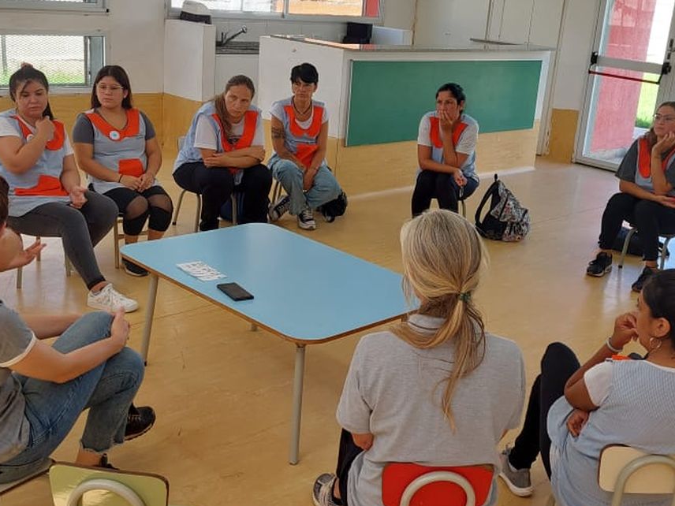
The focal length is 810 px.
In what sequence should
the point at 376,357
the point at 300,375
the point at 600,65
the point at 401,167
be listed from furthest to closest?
the point at 600,65 → the point at 401,167 → the point at 300,375 → the point at 376,357

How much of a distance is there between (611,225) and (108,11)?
4.56 metres

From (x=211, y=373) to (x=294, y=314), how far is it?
2.50ft

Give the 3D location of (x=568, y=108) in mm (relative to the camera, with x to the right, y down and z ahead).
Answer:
(2356, -1477, 8140)

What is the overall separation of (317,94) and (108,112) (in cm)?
205

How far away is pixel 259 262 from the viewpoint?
3.21m

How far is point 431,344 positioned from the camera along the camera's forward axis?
1779mm

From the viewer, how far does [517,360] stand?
1.87 m

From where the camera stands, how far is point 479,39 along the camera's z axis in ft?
28.4

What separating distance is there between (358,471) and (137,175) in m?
2.85

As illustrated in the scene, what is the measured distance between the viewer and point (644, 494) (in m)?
2.01

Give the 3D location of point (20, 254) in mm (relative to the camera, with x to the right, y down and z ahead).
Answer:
(-1162, 2, 3042)

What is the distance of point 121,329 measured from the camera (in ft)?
7.40

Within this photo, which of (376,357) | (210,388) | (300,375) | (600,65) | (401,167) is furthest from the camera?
(600,65)

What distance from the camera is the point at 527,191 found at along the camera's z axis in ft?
22.5

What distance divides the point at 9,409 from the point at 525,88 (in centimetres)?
605

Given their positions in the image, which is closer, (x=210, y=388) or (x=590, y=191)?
(x=210, y=388)

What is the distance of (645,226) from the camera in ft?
15.4

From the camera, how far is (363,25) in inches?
338

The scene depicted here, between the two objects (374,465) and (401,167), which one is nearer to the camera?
(374,465)

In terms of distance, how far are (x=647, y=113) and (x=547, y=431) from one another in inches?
242

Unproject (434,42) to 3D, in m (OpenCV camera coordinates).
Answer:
(1.10, -2.40, 9.12)

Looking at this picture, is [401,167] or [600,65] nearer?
[401,167]
